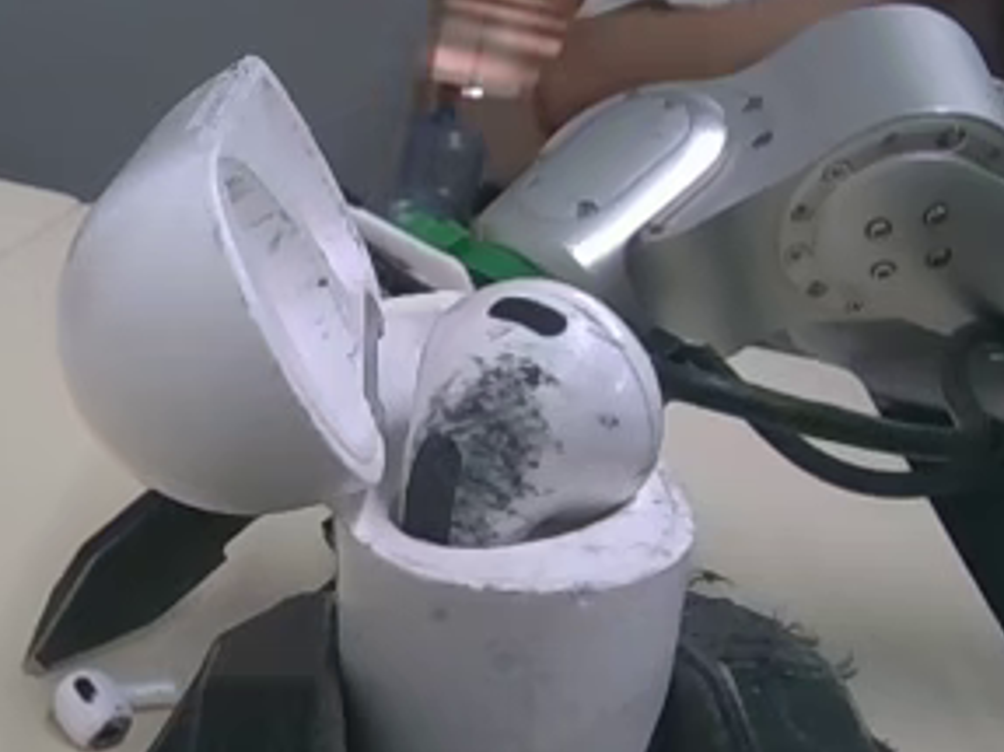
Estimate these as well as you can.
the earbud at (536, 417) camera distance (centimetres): 7.4
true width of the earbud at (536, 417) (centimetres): 1.4
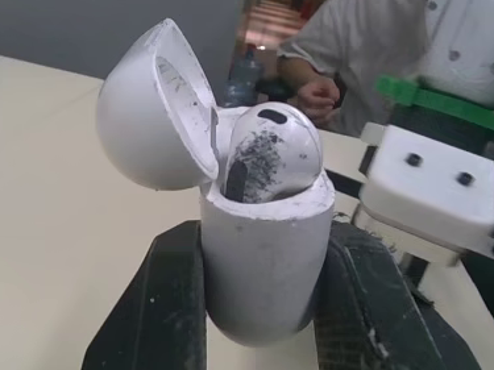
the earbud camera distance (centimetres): 7.2
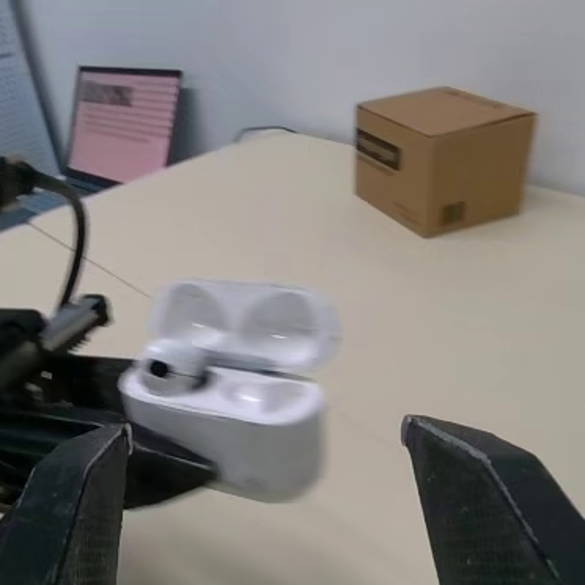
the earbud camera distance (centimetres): 15.4
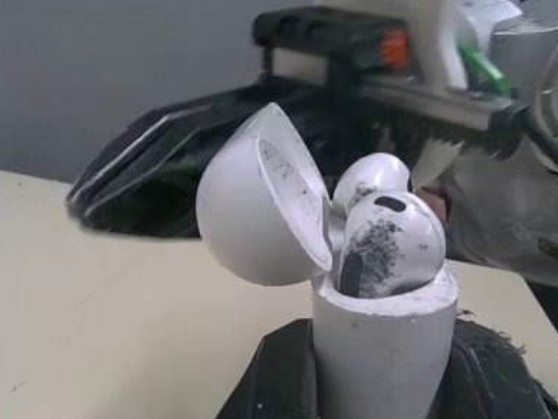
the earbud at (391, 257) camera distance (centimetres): 7.4
